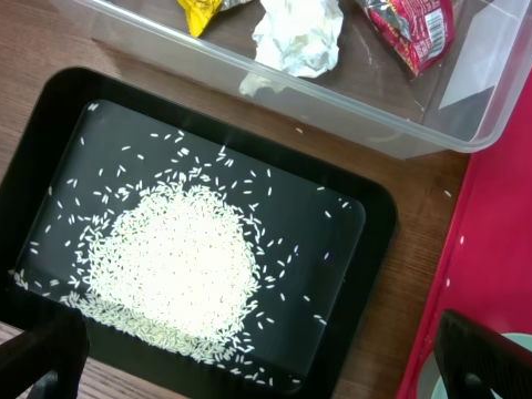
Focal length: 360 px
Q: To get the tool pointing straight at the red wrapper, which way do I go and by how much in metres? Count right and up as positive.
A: (+0.105, +0.074)
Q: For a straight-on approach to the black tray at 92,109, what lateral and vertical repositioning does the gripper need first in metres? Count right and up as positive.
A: (-0.138, +0.012)
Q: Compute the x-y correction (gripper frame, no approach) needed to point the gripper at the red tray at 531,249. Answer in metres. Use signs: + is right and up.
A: (+0.220, -0.093)
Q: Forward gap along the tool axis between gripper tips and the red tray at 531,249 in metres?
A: 0.175
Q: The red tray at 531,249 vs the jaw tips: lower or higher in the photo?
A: higher
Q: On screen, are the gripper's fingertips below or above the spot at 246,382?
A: above
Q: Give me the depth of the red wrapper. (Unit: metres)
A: 0.252
